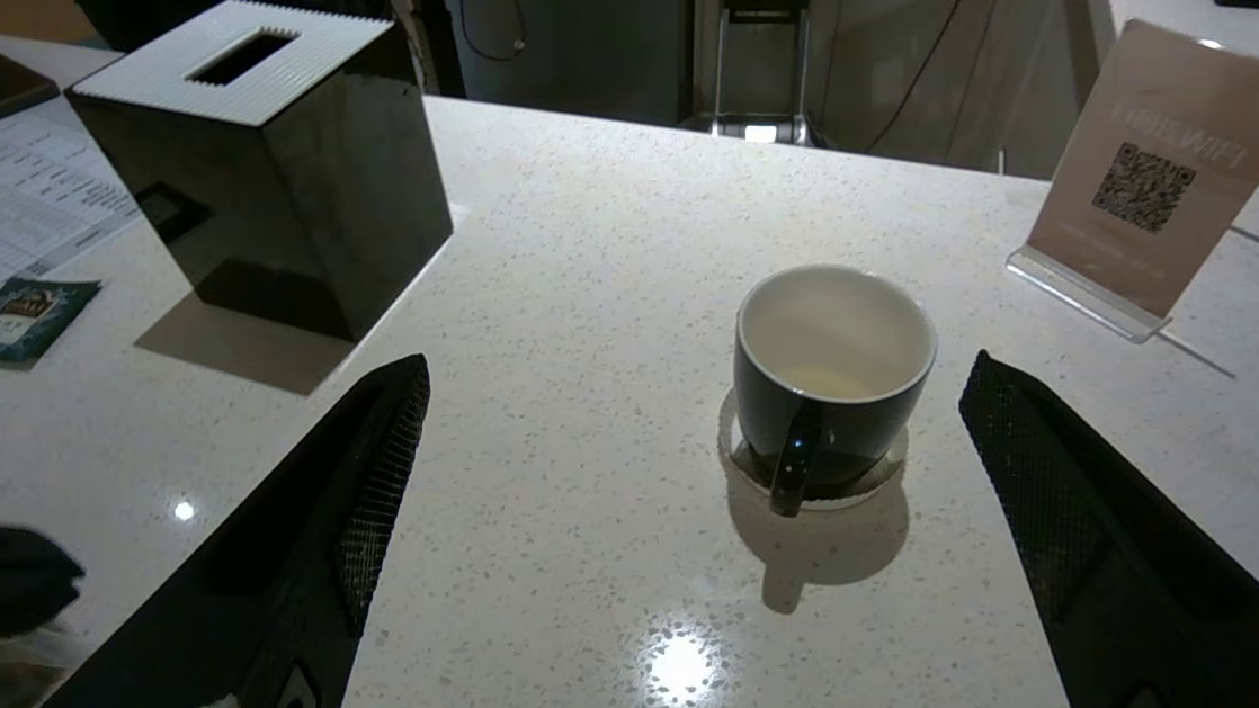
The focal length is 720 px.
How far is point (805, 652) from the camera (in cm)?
33.0
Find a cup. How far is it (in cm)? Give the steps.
Position in the image: (836, 347)
Edge pixels: (794, 267), (870, 467)
Apparent size = √((870 - 794)² + (467 - 267)²) = 214 px
Actual size ≈ 10.4 cm
Distance = focal length × actual size / apparent size = 720 × 10.4 / 214 = 35.0 cm
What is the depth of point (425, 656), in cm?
34.2
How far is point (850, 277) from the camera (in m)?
0.35
